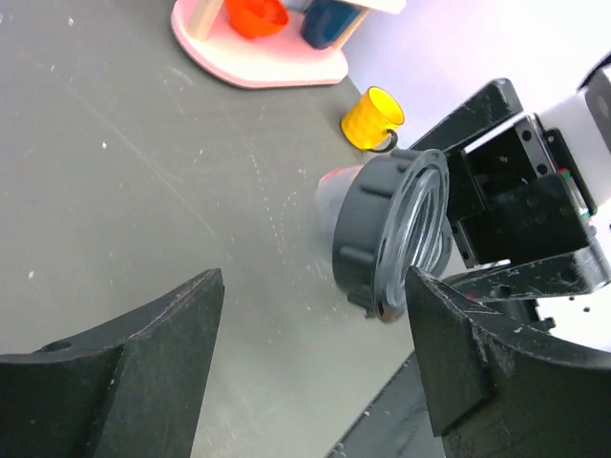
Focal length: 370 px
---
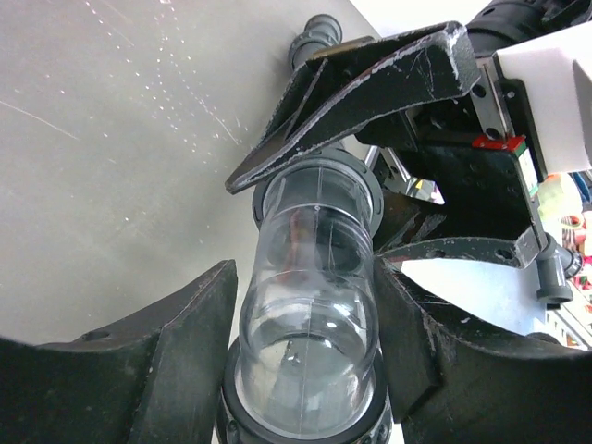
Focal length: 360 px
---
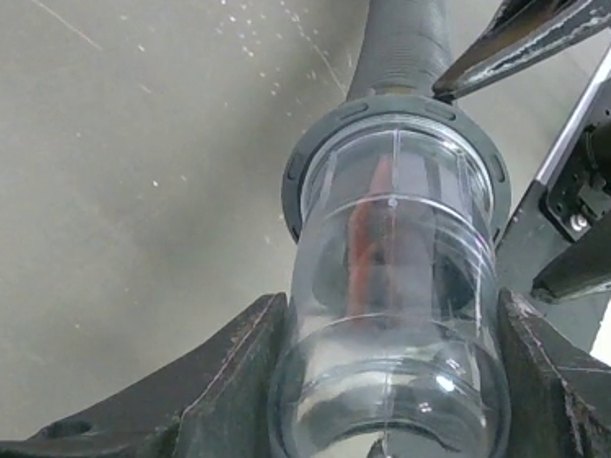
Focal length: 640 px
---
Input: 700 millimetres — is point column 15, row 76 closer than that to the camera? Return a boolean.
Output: true
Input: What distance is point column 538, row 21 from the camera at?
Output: 174 millimetres.
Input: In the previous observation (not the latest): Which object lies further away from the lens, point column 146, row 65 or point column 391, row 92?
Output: Point column 146, row 65, it's more distant.
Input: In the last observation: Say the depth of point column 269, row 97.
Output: It's 398 millimetres away.
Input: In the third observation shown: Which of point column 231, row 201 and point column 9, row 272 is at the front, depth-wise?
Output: Point column 9, row 272 is closer to the camera.
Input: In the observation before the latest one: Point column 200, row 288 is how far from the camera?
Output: Approximately 111 millimetres.
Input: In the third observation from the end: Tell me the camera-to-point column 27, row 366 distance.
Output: Roughly 49 millimetres.
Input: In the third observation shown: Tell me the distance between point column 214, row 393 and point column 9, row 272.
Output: 240 millimetres
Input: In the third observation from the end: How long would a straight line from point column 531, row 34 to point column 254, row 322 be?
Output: Estimated: 671 millimetres.
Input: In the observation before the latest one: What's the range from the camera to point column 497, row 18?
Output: Around 173 millimetres.
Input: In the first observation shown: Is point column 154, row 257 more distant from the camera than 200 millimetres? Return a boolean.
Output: true
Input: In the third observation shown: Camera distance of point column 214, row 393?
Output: About 94 millimetres.
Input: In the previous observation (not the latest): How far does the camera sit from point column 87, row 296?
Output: I'd say 276 millimetres.
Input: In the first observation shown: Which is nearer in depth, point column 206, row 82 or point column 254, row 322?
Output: Going with point column 254, row 322.
